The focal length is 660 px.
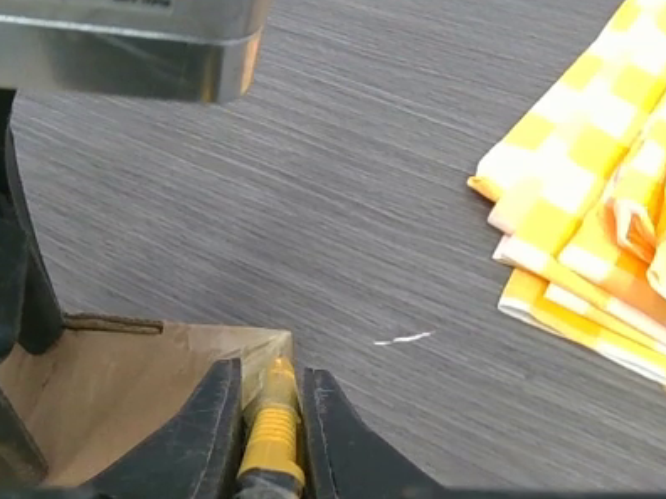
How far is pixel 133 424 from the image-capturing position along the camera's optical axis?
7.65 inches

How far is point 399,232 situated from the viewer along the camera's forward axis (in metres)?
0.280

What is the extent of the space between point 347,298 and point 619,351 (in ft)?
0.334

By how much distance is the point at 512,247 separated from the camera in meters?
0.265

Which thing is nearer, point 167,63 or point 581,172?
point 167,63

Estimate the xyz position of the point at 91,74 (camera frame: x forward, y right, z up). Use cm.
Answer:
(7.7, -2.8, 2.0)

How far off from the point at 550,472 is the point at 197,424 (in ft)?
0.513

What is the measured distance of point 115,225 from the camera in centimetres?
28.1

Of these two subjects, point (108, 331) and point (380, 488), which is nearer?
point (380, 488)

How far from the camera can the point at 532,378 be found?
0.789 feet

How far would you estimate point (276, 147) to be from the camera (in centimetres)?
31.0

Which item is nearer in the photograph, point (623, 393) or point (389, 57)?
point (623, 393)

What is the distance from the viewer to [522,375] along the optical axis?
0.241 meters

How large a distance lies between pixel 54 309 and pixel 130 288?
5.9 cm

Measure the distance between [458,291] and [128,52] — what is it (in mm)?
205

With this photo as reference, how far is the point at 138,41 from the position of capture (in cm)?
7.4

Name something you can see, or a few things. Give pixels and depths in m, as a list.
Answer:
- checked cloth (616, 227): 0.258 m

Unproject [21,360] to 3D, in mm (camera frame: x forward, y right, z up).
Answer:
(208, -103, -36)
